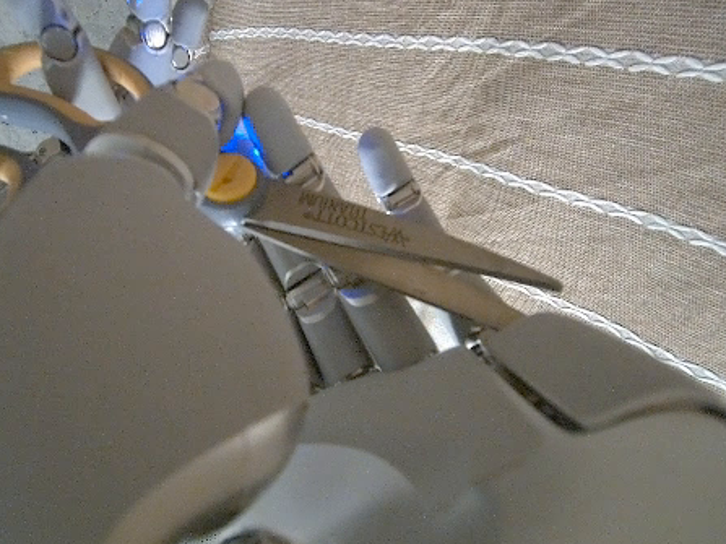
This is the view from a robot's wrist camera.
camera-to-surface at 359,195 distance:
56.1 cm
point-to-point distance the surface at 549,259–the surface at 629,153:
11.3 cm
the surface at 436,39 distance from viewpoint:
41.0 cm
